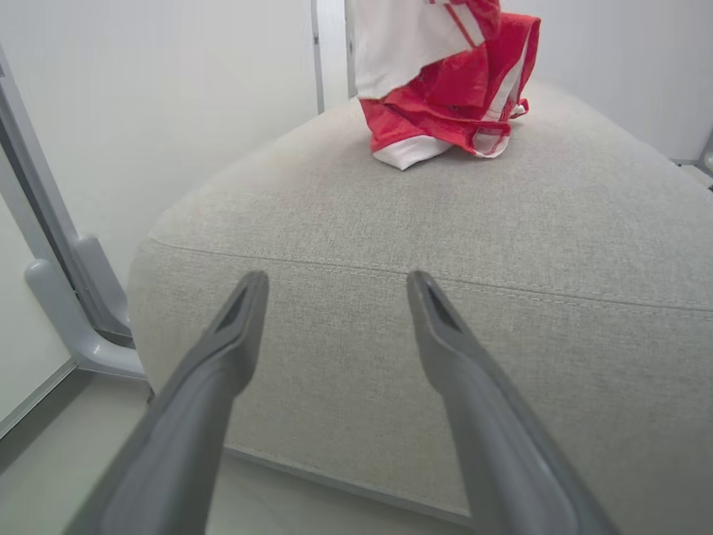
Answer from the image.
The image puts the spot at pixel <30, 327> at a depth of 48 centimeters.
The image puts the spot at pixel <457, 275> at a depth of 24 centimeters.
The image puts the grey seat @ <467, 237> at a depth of 26 centimeters.
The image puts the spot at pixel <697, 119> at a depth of 105 centimeters.
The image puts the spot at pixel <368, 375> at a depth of 27 centimeters.
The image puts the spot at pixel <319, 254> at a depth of 27 centimeters.
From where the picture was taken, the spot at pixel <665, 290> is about 22 centimeters away.
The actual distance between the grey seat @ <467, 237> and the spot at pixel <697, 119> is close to 131 centimeters.
